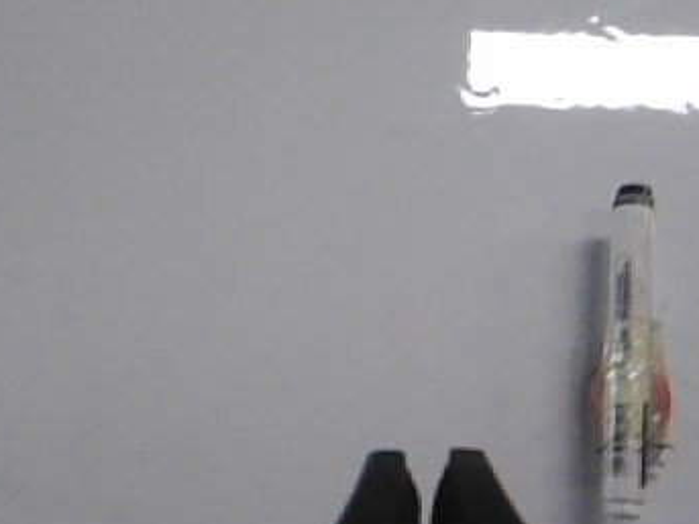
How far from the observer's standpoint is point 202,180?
39.4 cm

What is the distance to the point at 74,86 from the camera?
40.6 centimetres

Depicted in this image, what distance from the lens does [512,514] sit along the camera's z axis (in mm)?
94

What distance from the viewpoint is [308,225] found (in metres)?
0.388

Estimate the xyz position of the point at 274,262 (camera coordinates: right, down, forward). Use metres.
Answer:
(-0.028, 0.000, 0.383)

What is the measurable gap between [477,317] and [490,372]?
0.021m

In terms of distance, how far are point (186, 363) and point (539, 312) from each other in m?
0.132

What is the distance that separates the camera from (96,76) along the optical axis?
40.8 centimetres

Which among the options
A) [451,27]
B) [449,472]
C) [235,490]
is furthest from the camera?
[451,27]

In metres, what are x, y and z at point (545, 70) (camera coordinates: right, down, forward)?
(0.081, -0.079, 0.409)

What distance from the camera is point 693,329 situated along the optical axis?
1.233ft

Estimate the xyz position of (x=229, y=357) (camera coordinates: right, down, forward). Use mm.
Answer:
(-43, 35, 371)

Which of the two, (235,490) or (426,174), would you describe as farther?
(426,174)

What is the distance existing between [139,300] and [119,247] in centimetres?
2.3

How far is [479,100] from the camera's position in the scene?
0.405 meters

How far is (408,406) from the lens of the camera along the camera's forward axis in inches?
14.40

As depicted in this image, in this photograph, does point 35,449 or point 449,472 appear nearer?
point 449,472

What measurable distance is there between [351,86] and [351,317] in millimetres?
97

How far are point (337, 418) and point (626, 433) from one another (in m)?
0.102

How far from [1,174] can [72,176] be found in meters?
0.026

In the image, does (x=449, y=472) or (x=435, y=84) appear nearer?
(x=449, y=472)

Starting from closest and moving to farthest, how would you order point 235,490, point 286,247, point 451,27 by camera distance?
point 235,490
point 286,247
point 451,27

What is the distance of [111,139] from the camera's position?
0.399 m
